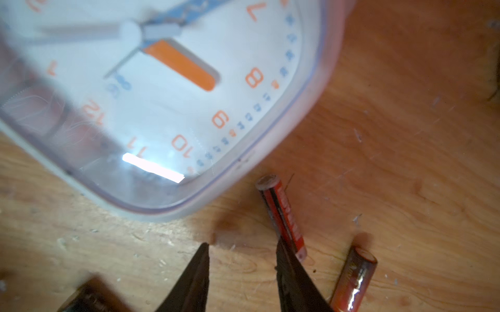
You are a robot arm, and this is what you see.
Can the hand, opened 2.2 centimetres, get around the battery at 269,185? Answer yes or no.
yes
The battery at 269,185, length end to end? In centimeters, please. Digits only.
5.1
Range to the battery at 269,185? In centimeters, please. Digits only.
8.9
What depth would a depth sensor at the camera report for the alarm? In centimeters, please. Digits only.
5.5
